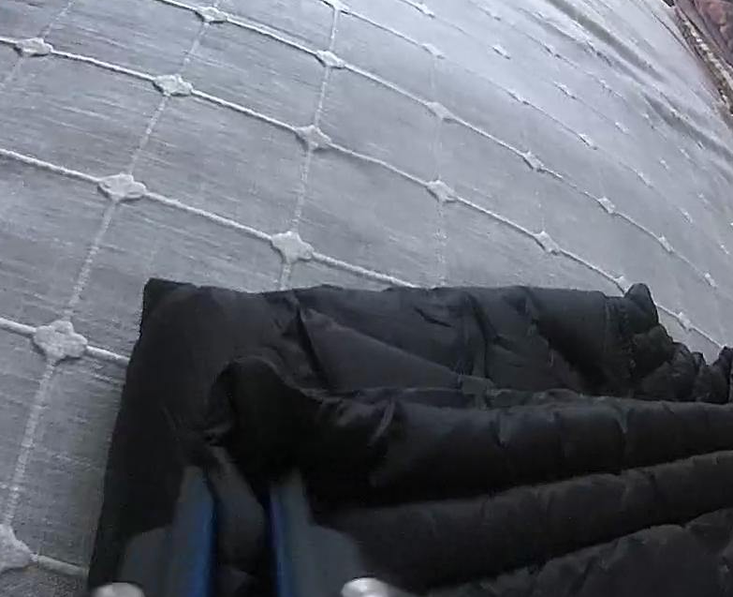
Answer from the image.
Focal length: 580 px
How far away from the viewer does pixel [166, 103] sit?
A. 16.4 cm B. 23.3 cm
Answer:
B
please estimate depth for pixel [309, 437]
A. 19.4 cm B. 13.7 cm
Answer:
B
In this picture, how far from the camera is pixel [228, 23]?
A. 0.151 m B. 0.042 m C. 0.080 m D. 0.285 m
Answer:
D
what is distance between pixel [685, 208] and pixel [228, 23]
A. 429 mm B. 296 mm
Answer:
A
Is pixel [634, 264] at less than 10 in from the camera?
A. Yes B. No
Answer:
B
